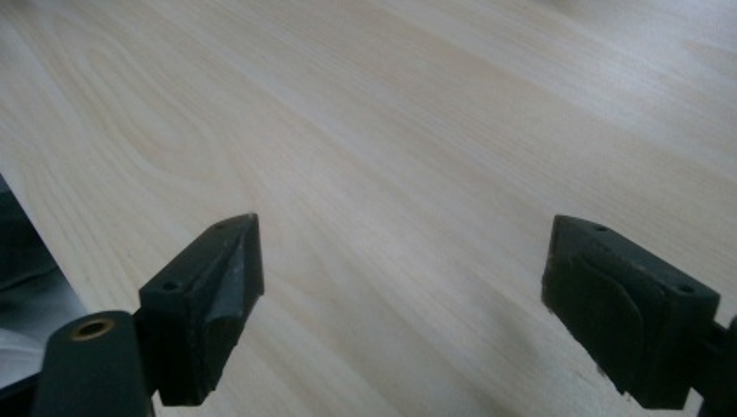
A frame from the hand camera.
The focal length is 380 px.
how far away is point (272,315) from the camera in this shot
12.7 centimeters
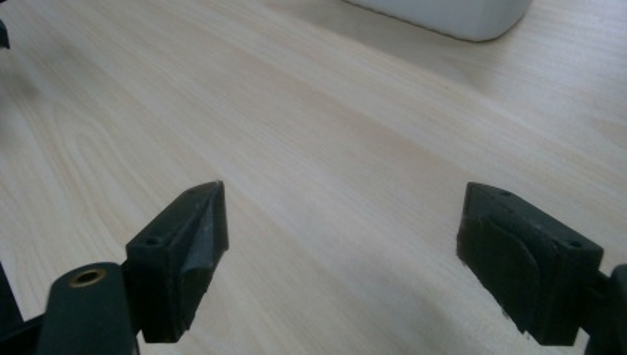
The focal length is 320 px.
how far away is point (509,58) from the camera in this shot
19.7 centimeters
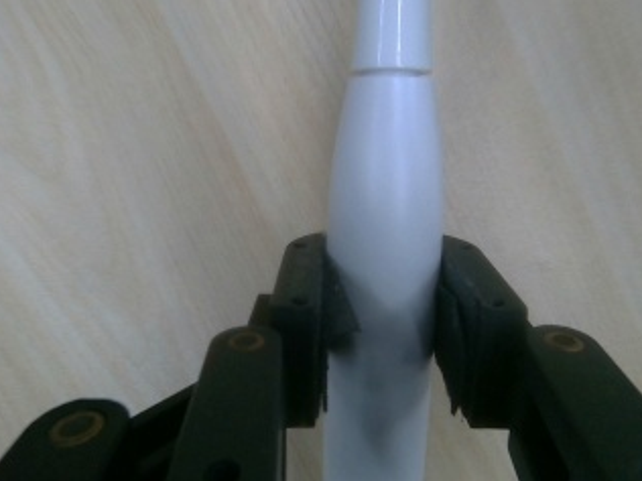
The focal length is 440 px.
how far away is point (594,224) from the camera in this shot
12.9 centimeters
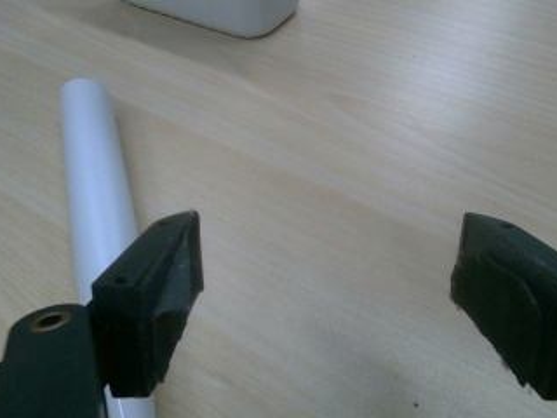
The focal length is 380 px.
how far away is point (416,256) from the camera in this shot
16.1 centimeters
